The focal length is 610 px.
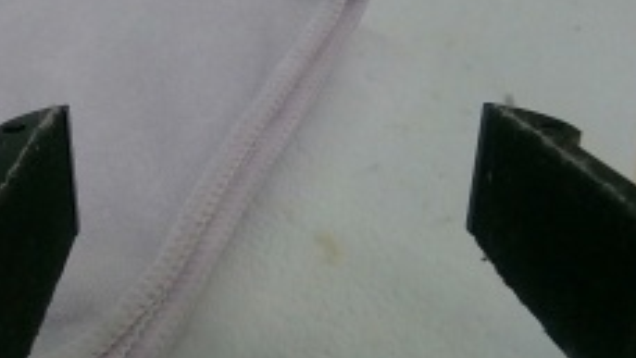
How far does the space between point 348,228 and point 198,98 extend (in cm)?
6.9

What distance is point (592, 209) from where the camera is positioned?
0.262 feet

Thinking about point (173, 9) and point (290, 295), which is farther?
point (173, 9)

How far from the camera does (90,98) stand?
20.0cm

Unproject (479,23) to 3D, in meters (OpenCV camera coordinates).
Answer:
(0.063, -0.062, 0.250)

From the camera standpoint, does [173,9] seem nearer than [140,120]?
No

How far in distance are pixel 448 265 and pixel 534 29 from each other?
0.119 meters

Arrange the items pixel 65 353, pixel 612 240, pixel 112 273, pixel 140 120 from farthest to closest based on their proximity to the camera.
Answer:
pixel 140 120 → pixel 112 273 → pixel 65 353 → pixel 612 240

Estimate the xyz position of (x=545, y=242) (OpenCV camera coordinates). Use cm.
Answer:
(3.0, 0.8, 9.0)

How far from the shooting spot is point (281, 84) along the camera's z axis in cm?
20.9

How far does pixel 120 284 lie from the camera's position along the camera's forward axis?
0.161 metres

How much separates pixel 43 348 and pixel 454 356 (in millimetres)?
103

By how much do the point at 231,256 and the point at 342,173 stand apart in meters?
0.046

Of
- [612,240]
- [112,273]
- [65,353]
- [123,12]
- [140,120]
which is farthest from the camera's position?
[123,12]

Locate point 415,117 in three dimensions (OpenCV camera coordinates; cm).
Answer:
(3.2, -2.1, 21.4)

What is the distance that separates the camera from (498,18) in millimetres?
254

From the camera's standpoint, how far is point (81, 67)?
0.208 meters

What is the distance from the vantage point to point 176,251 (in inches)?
6.61

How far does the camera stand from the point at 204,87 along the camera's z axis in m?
0.210

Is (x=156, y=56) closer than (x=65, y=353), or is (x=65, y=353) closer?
(x=65, y=353)

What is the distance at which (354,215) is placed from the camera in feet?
0.611

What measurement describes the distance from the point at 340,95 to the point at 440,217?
0.056 metres

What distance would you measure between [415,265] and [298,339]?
41 millimetres
